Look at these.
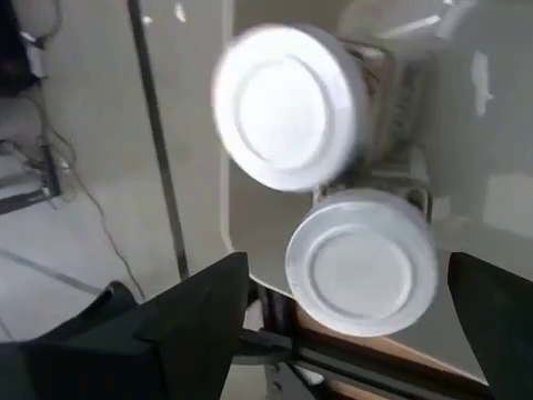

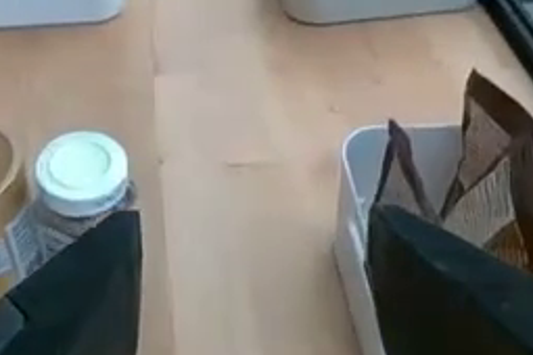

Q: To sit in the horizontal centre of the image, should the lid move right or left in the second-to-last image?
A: left
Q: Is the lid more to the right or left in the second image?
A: left
